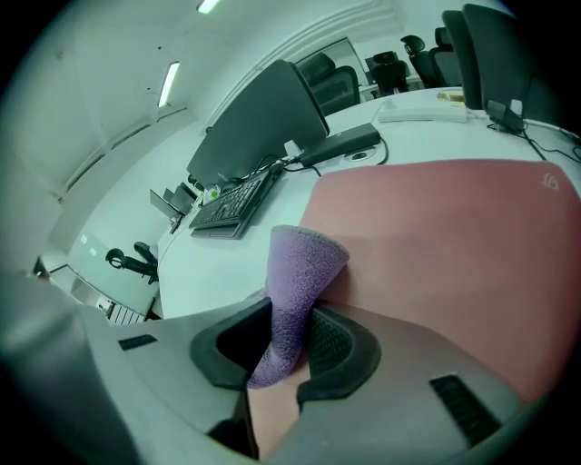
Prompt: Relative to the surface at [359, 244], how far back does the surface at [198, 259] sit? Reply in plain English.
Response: That's about 20.6 cm.

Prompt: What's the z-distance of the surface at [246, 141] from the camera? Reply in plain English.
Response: Somewhere near 41.1 cm.

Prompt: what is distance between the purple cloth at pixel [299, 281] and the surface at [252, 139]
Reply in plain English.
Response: Best guess: 47.5 cm.

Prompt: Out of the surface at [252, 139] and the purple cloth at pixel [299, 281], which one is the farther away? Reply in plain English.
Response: The farther one is the surface at [252, 139].

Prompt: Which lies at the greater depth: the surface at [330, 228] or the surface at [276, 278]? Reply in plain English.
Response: The surface at [330, 228], I'd say.

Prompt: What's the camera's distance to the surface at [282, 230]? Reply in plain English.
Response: Around 9.9 cm.

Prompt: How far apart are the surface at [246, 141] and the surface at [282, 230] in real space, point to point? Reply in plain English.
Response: Looks like 45.7 cm.

